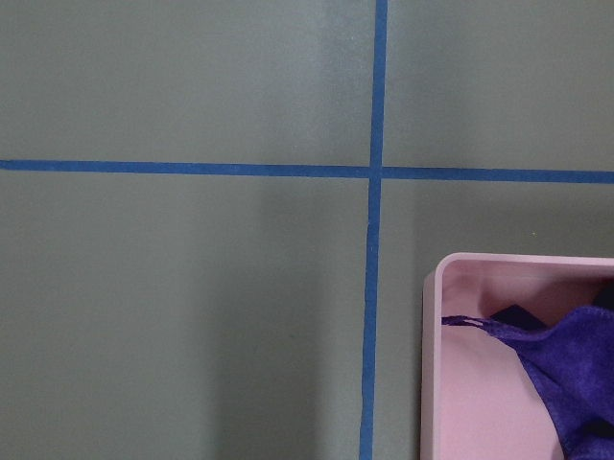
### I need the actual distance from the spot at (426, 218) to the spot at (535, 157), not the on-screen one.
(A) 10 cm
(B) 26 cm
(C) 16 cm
(A) 10 cm

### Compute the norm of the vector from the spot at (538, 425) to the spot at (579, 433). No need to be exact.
3 cm

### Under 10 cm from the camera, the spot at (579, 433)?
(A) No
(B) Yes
(A) No

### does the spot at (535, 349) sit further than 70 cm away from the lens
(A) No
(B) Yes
(A) No

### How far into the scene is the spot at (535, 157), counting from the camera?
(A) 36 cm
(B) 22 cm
(A) 36 cm

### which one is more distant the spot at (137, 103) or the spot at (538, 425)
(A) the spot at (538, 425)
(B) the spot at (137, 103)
(B) the spot at (137, 103)

